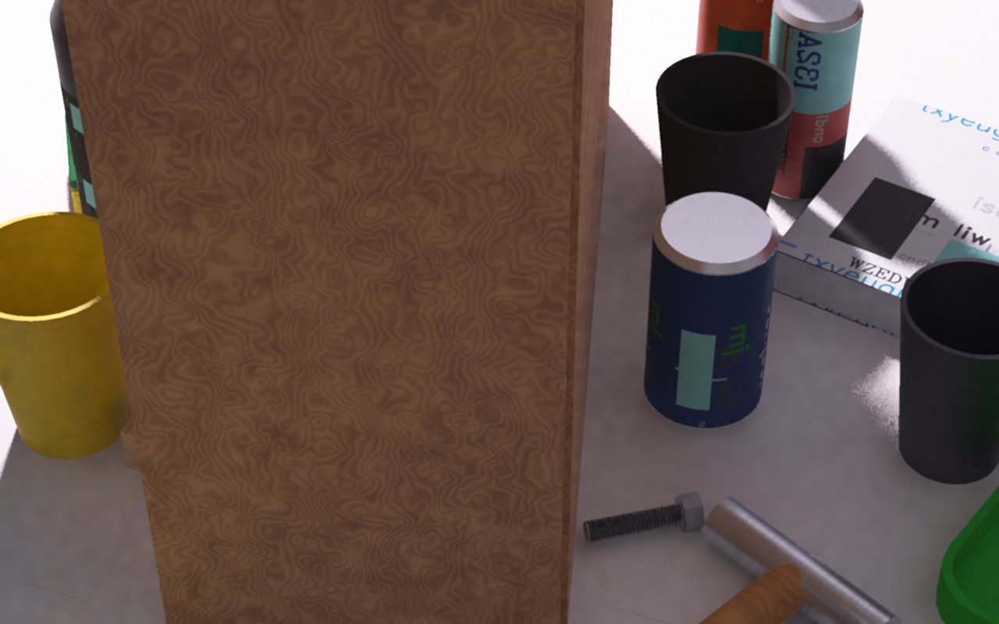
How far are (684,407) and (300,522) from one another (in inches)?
10.00

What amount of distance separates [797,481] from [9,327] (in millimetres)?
423

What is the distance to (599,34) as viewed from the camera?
104.0 cm

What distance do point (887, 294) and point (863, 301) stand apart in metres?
0.02

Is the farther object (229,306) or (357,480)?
(357,480)

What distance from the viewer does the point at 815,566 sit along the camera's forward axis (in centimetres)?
107.1

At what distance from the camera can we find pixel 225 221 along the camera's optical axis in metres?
0.89

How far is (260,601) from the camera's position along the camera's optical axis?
105.2cm

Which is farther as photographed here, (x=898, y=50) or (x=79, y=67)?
(x=898, y=50)

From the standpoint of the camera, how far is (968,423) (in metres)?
1.11

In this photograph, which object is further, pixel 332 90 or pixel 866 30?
pixel 866 30

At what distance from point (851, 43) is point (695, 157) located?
0.388 feet

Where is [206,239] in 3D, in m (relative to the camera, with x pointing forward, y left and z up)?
(0.894, 0.123, 0.031)

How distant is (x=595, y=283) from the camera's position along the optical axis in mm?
1269

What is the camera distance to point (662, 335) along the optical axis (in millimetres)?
1144

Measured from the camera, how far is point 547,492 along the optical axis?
981 millimetres

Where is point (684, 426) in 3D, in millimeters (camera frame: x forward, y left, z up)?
(1175, -102, -63)
